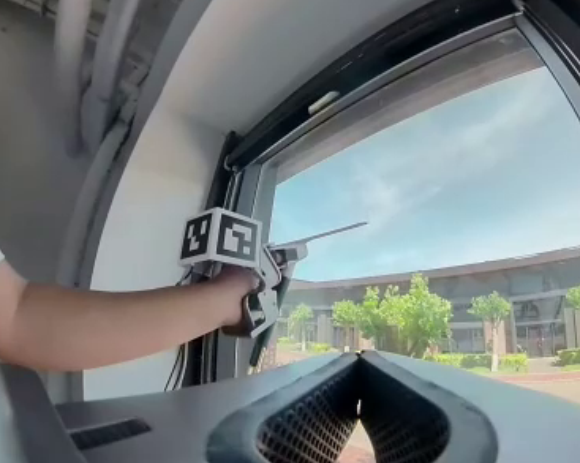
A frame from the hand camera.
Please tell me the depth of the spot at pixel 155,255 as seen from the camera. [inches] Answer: 25.0 in
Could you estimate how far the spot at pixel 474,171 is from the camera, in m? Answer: 0.278 m
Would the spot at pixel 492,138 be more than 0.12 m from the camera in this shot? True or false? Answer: true
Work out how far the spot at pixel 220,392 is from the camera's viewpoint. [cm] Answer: 7.4 cm
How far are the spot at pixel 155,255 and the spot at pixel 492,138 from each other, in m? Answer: 0.785 m
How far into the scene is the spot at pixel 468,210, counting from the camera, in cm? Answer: 27.7 cm
